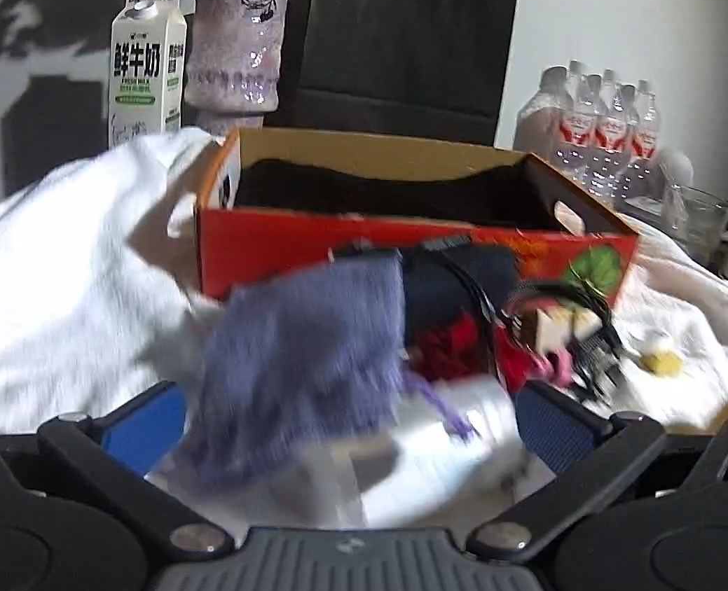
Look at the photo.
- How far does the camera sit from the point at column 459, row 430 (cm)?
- about 18.2 cm
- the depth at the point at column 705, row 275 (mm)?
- about 404 mm
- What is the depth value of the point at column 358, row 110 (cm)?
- about 59.5 cm
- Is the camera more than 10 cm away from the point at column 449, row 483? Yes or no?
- yes
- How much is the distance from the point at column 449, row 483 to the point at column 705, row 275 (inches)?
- about 14.5 in
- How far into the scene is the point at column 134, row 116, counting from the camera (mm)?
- about 523 mm
